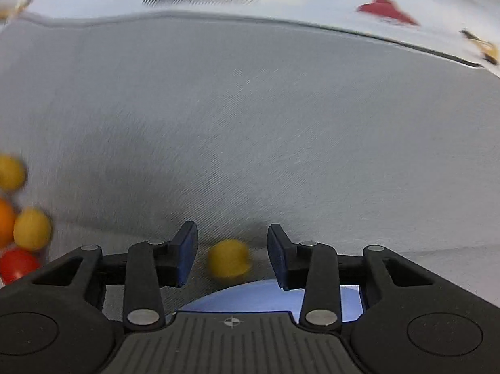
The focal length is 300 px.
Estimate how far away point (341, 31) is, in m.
0.269
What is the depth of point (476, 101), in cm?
23.6
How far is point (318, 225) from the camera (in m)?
0.183
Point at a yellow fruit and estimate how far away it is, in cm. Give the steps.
Location: (229, 258)
Edge pixels: (207, 264), (251, 259)
Size in pixels = sqrt((251 - 207)**2 + (264 - 259)**2) = 44 px
Actual size ~ 2.5 cm
Distance = focal length * actual size / size in pixels = 300 * 2.5 / 44 = 17.0 cm
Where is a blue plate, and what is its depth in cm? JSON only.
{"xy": [236, 300], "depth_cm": 13.9}
